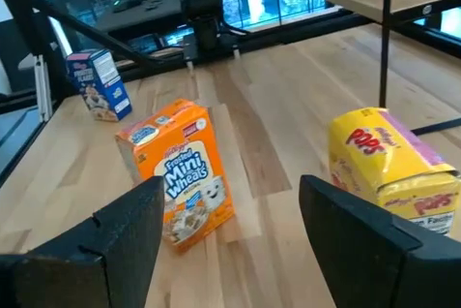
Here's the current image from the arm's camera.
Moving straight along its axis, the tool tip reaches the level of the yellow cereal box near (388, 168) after 4.7 cm.
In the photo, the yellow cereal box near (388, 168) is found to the right of the gripper.
